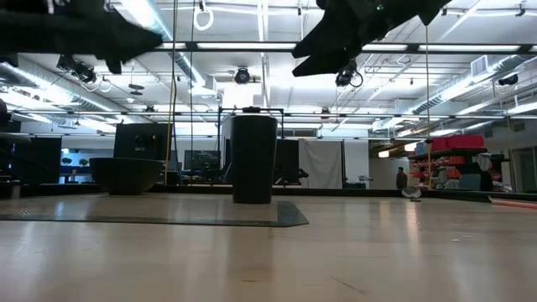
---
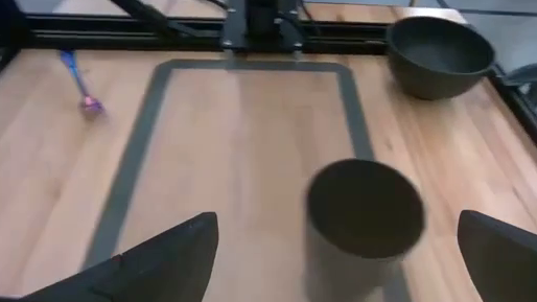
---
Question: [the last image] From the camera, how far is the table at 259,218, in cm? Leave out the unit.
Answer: 34.8

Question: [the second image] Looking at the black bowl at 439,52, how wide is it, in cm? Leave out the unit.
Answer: 14.5

